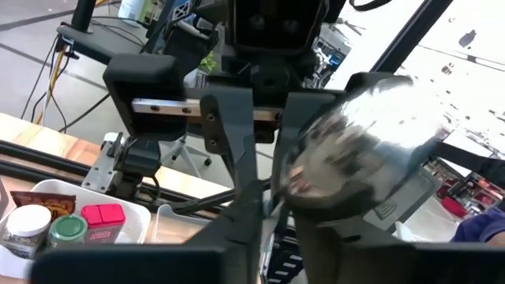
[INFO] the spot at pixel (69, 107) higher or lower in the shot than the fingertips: Higher
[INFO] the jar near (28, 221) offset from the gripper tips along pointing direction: 0.196 m
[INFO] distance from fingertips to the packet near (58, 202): 0.432 m
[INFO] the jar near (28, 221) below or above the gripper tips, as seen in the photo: Below
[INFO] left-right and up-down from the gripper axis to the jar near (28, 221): Left 0.324 m; down 0.165 m
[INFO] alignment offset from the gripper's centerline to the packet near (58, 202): Left 0.317 m; down 0.165 m
